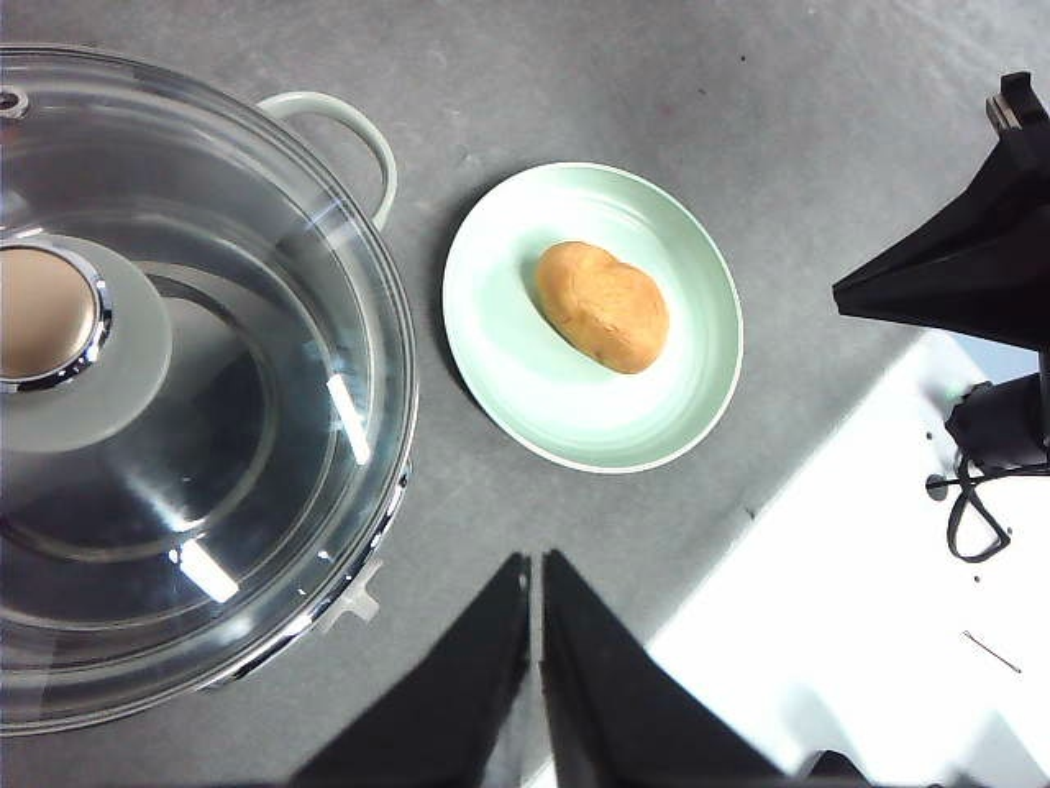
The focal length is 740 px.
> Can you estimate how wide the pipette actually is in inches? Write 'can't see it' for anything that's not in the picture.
can't see it
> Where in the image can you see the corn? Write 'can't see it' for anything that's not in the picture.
can't see it
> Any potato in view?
yes
